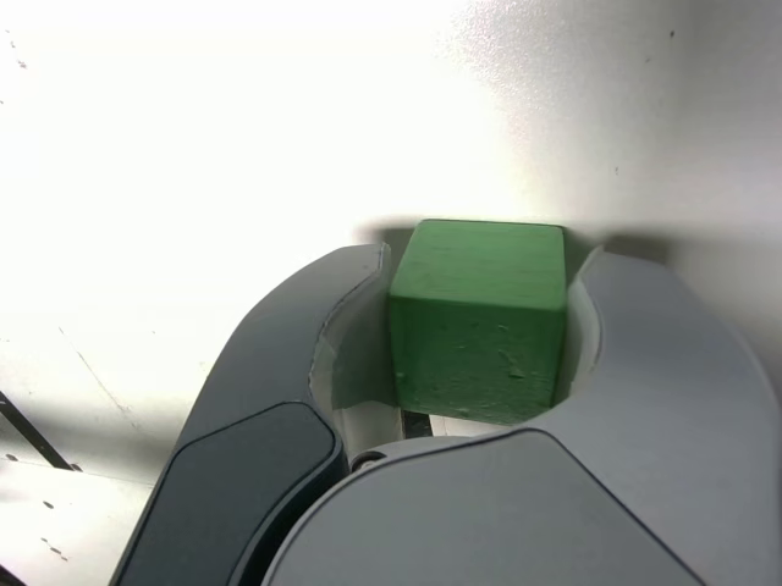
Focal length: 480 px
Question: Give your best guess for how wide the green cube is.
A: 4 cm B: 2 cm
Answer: A

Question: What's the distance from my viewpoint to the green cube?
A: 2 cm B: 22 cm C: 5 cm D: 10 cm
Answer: D

